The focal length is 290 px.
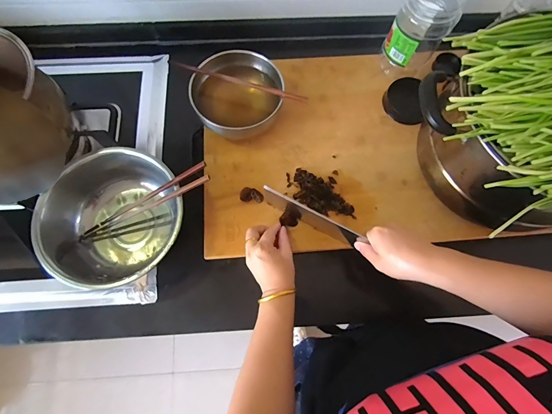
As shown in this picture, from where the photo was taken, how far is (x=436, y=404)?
0.193 metres

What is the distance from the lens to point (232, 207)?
0.493m

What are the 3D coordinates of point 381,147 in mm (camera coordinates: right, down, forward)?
(190, -107, 529)

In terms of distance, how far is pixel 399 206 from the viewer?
50.5 centimetres

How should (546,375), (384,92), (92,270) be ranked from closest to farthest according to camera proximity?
(546,375) → (92,270) → (384,92)

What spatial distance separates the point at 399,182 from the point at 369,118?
0.135 m

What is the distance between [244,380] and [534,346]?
0.862ft

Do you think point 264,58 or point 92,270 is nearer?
point 92,270

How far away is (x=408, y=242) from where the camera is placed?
1.195ft

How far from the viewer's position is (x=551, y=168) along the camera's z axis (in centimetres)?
31.7

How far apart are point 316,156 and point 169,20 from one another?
421 millimetres

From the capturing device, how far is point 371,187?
51.7 centimetres

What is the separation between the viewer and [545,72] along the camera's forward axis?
0.331 metres

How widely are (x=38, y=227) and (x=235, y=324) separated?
31.7 cm

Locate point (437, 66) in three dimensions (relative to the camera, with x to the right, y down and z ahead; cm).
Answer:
(31.5, -27.4, 57.2)

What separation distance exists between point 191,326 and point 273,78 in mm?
438

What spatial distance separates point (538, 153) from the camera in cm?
31.7

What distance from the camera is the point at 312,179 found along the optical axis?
501mm

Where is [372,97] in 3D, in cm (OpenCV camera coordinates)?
(18.3, -20.8, 55.8)

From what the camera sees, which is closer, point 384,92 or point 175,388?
point 384,92

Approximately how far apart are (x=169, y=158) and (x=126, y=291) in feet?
0.794

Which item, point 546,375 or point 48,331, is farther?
point 48,331

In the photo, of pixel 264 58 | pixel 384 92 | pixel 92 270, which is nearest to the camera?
pixel 92 270
